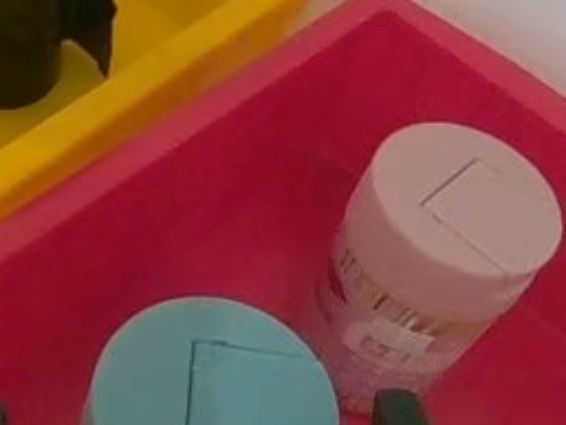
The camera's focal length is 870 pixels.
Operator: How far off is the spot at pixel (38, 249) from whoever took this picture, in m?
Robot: 0.200 meters
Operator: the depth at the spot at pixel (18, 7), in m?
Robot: 0.274 meters
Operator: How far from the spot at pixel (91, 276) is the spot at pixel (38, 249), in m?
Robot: 0.034 meters
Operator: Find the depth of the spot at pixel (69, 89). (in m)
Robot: 0.326 meters
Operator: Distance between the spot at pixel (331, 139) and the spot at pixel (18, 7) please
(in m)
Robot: 0.119 meters
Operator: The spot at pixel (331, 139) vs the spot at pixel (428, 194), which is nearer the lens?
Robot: The spot at pixel (428, 194)
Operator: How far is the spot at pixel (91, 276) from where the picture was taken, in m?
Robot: 0.232 meters
